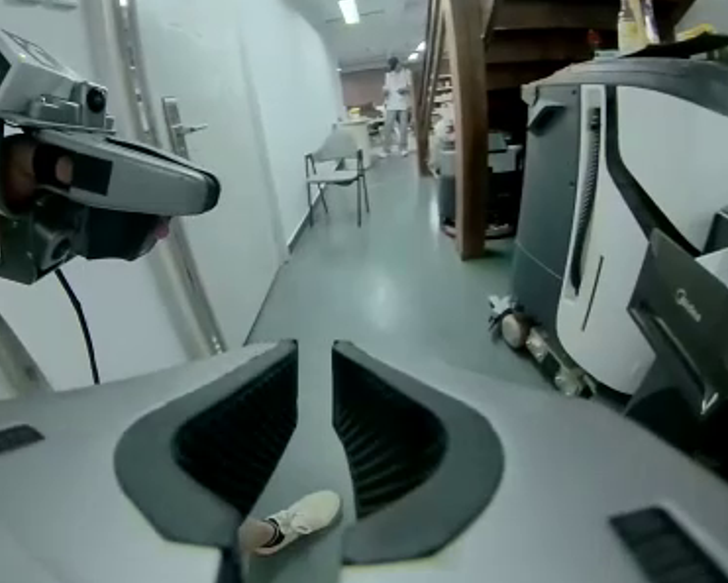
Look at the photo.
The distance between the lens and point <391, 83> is 3.225 metres.
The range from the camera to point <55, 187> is 0.098 metres.
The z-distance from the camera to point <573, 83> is 0.600 metres.
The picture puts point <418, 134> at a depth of 3.163 metres.
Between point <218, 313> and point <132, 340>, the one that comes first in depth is point <132, 340>.
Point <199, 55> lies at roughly 0.888 metres from the camera.
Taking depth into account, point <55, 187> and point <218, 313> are 1.241 metres apart.
